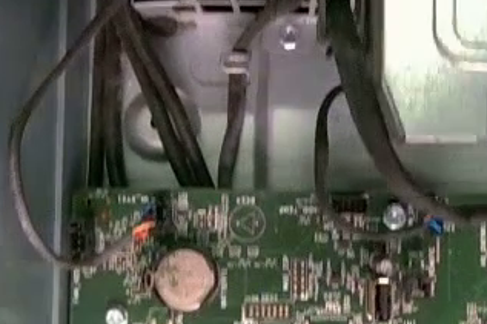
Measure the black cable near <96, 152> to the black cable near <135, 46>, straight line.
Roughly 4.1 cm.

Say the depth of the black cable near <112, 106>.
Roughly 22.3 cm.

